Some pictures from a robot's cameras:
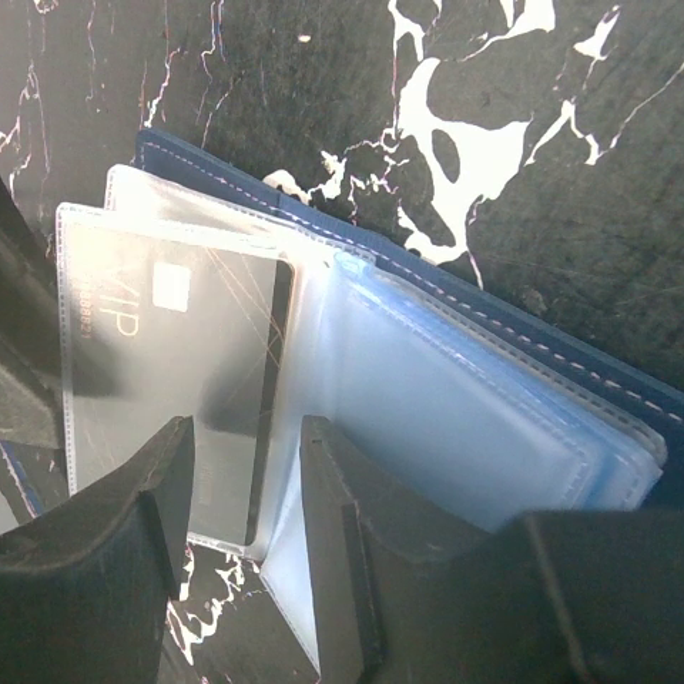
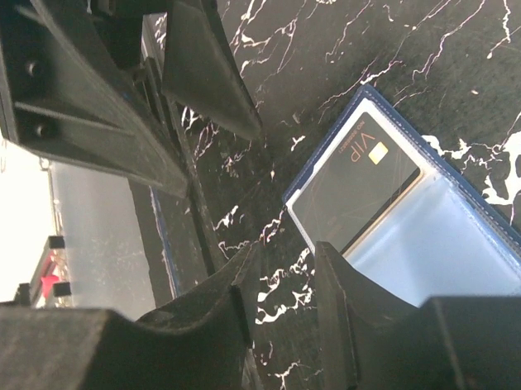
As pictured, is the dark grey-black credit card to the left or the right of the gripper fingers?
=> Right.
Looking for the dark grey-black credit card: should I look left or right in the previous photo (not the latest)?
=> Left.
